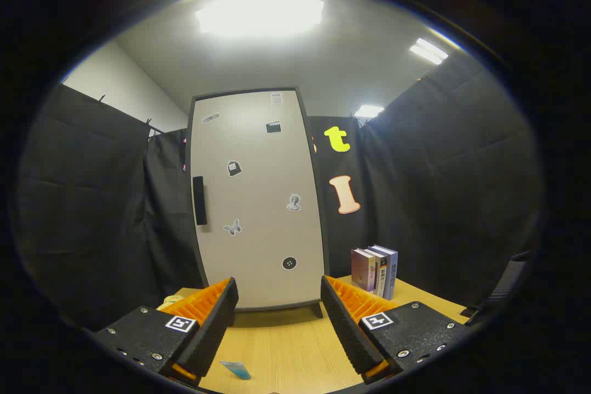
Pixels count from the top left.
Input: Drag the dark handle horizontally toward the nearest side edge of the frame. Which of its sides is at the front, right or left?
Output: left
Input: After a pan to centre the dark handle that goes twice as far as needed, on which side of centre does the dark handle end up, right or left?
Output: right
